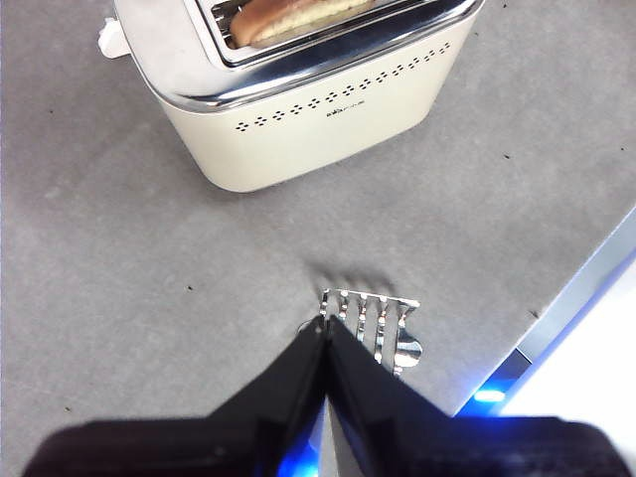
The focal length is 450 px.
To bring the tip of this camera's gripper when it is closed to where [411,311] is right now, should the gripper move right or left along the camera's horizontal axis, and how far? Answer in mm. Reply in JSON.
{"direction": "right", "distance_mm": 83}

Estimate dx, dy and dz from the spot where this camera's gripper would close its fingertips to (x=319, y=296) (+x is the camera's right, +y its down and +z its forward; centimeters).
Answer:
(-0.7, 2.6, 31.5)

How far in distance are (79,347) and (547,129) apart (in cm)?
52.2

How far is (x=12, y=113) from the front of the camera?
1.550ft

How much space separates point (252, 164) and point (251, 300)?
13.4cm

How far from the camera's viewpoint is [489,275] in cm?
45.2

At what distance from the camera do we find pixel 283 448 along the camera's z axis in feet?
0.237

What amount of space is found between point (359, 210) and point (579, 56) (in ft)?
1.043

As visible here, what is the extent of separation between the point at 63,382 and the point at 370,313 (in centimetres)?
28.7

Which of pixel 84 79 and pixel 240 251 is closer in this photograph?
pixel 240 251

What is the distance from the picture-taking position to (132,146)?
46.8 cm

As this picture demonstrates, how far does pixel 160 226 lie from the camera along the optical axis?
448 mm

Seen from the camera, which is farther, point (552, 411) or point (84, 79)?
point (84, 79)

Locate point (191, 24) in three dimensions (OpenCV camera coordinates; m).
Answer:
(-0.086, -0.138, 0.292)

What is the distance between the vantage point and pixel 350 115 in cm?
36.5

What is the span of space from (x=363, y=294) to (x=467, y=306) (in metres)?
0.103

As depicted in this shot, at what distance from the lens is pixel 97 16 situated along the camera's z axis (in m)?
0.505

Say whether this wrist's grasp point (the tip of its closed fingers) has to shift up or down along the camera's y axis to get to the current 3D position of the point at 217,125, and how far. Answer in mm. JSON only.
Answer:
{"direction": "up", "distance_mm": 106}

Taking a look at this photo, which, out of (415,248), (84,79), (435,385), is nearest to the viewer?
(435,385)

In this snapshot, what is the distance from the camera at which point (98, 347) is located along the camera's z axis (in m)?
0.418

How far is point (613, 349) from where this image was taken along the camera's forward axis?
0.442 meters

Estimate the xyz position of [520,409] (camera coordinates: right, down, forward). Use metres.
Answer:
(0.182, 0.160, 0.425)

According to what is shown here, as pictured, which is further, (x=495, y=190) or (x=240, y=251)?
(x=495, y=190)

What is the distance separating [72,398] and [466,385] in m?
0.360

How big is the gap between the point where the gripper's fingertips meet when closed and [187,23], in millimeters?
255

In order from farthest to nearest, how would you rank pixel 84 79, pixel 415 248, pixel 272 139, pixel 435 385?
pixel 84 79
pixel 415 248
pixel 435 385
pixel 272 139

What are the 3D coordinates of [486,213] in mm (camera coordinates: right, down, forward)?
(166, -27, 468)
